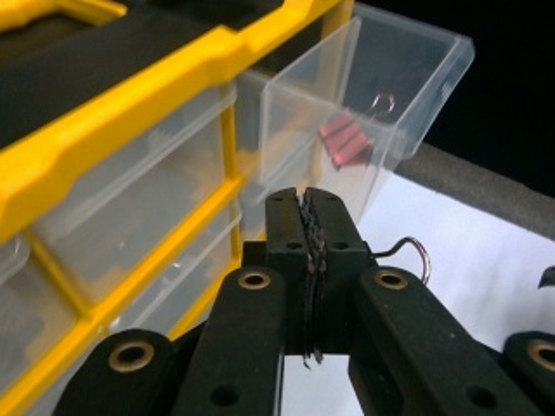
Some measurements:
Looking at this photo, what's the depth of the spot at pixel (120, 158) (millimetres)? Just the number.
Answer:
151
Could you estimate how far the spot at pixel (509, 361) is from the camera (millimetres)? Just the number.
Answer:
59
Out of the spot at pixel (533, 234) and the spot at pixel (217, 120), which is closer in?
Answer:
spot at pixel (217, 120)
Out of the spot at pixel (236, 196) and the spot at pixel (16, 42), which is closer in?
Answer:
spot at pixel (16, 42)
how far away is the spot at pixel (11, 397) from the camera in this shot
Measure in millimetres. Just the number.
Answer:
162
Quick check: how far is the spot at pixel (217, 120) from the spot at pixel (236, 196) (millimetres)? Just the number.
Answer:
68
need distance the spot at pixel (11, 397) to the spot at pixel (509, 361)
Measure in millimetres. Just the number.
Answer:
195
